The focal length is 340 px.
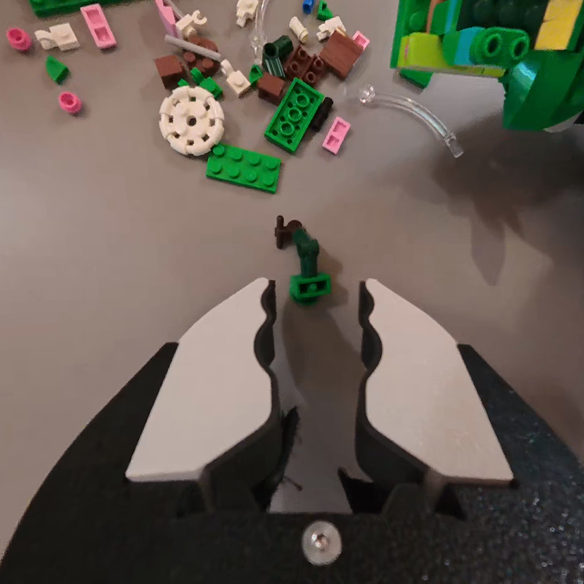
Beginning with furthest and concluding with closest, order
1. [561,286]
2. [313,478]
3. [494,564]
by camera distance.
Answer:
[561,286], [313,478], [494,564]

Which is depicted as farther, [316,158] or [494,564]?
[316,158]

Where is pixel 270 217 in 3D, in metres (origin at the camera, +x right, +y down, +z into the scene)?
(-0.008, -0.035, 0.165)

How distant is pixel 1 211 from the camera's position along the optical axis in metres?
0.152

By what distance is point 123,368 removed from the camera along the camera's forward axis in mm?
151

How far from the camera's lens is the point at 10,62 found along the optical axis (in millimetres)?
157

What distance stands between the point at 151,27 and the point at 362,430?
0.630 ft

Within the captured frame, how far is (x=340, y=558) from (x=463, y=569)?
0.056 feet

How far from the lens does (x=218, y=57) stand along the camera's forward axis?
0.527 feet

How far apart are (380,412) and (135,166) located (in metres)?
0.148

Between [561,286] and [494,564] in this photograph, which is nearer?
[494,564]

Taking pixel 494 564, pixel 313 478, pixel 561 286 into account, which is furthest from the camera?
pixel 561 286

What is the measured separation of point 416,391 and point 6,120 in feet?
0.624

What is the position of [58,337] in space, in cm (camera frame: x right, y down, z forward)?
(-9.6, 2.0, 15.0)

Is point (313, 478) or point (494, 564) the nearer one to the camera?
point (494, 564)

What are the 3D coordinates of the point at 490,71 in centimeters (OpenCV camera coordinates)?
(7.1, -7.6, 11.7)

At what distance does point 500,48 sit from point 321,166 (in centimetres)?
9.1

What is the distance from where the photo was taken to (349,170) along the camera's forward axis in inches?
6.74

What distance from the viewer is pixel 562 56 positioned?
0.113 m

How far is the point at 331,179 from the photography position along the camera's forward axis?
170mm

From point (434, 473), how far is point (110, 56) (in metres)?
0.200

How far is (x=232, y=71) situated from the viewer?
0.538 ft

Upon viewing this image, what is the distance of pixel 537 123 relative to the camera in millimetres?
128
